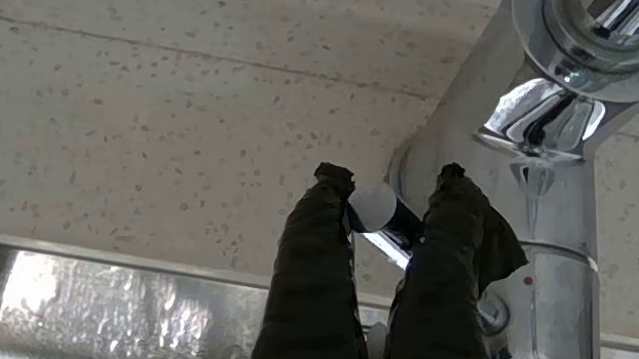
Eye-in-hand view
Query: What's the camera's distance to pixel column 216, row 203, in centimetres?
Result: 26.0 centimetres.
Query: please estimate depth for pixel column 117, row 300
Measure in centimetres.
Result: 28.9 centimetres.
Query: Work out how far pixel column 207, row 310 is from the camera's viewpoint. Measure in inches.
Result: 11.3 inches.
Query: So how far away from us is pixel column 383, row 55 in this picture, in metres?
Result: 0.275 metres.
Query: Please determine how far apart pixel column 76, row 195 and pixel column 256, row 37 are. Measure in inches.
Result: 3.7 inches.
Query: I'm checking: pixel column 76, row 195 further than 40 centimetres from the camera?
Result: No.
